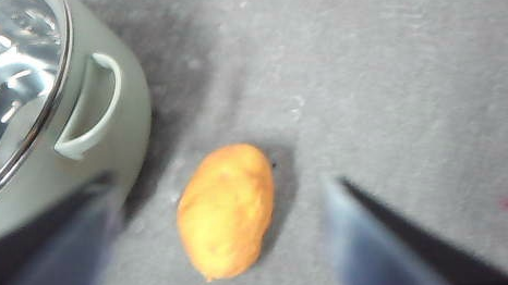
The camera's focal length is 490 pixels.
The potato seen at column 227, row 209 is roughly 7 cm across.
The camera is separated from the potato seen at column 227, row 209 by 33 cm.
